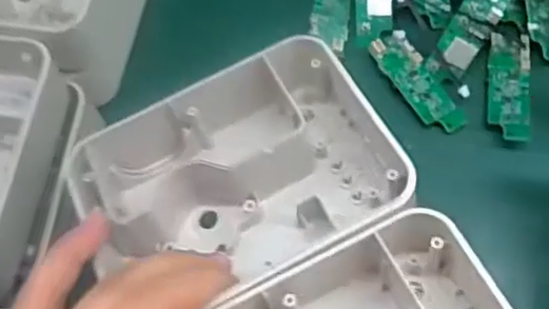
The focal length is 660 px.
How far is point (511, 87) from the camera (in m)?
0.387
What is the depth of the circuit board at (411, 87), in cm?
39.2
